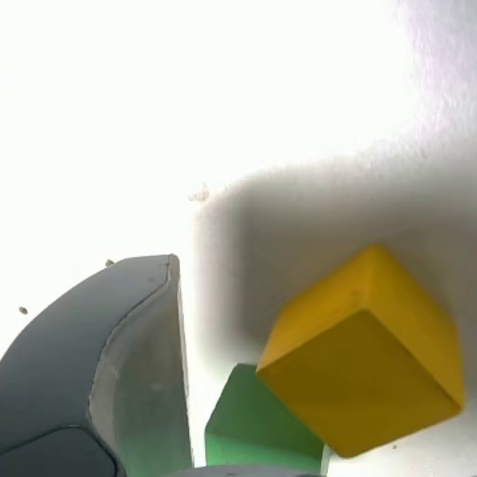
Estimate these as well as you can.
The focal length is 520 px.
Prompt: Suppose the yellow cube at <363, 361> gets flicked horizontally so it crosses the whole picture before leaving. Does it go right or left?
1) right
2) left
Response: 2

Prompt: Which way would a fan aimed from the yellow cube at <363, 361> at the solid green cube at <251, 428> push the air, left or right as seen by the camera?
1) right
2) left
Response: 2

